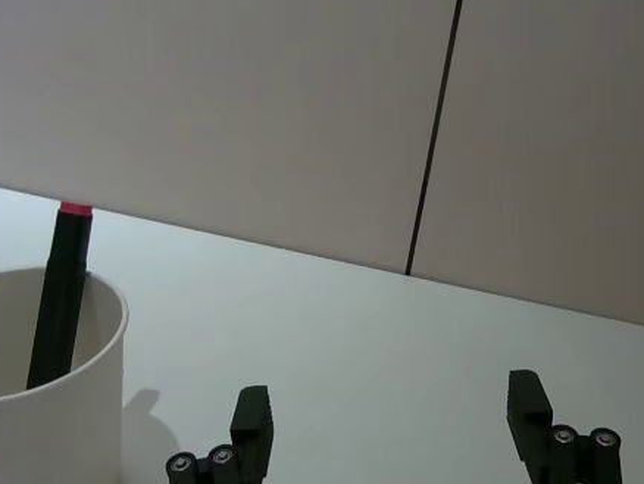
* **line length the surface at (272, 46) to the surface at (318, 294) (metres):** 0.226
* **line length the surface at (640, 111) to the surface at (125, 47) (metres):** 0.457
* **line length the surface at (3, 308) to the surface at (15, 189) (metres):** 0.374
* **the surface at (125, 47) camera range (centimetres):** 54.0
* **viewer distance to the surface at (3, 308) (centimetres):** 33.7
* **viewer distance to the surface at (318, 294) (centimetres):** 54.2
